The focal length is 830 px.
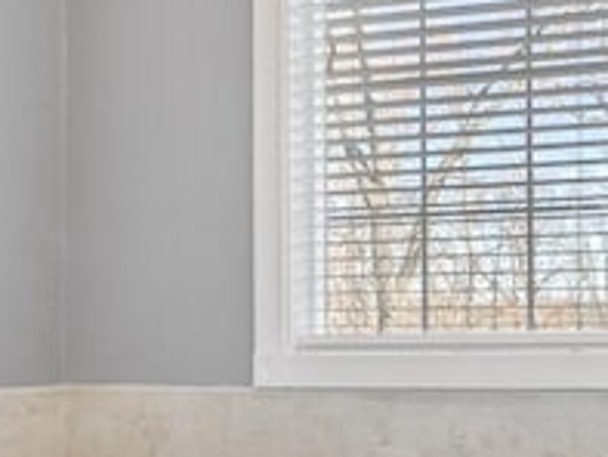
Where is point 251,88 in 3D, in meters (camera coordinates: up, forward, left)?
(0.30, 2.01, 0.09)

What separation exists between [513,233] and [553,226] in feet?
0.29

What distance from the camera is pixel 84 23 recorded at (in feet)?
7.33

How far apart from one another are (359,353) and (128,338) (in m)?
0.58

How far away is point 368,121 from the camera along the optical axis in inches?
75.9

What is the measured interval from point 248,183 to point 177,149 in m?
0.20

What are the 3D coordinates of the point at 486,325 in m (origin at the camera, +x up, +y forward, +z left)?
(-0.21, 1.73, -0.39)

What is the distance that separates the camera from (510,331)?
169 centimetres

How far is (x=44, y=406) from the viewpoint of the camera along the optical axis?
207 centimetres

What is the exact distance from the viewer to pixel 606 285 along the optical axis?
162cm

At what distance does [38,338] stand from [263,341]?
1.78 ft

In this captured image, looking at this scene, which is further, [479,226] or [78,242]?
[78,242]

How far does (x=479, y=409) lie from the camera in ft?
5.45

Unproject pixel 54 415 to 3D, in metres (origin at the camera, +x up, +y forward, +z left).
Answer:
(-0.44, 2.09, 0.55)

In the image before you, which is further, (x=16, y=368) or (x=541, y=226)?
(x=16, y=368)

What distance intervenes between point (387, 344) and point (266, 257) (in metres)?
0.34

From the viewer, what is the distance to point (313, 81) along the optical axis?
1990 millimetres

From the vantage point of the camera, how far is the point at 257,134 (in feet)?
6.49

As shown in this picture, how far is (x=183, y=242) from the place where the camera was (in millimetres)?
2051

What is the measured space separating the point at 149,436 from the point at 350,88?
0.92 meters
